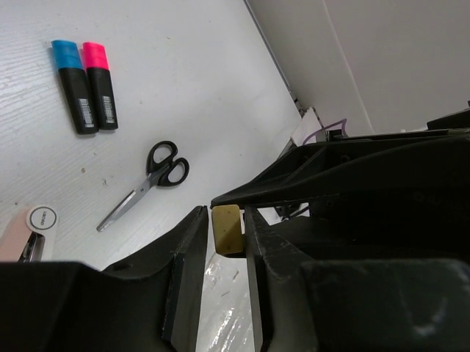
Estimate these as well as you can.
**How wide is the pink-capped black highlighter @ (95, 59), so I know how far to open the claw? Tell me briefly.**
To fit around the pink-capped black highlighter @ (95, 59), the fingers should spread 0.025 meters.

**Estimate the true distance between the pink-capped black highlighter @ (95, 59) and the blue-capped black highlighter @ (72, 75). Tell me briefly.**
From the pink-capped black highlighter @ (95, 59) to the blue-capped black highlighter @ (72, 75) it is 0.039 meters.

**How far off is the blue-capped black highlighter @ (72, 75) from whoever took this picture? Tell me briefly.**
From where the picture was taken, the blue-capped black highlighter @ (72, 75) is about 0.315 meters away.

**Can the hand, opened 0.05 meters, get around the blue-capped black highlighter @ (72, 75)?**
Yes.

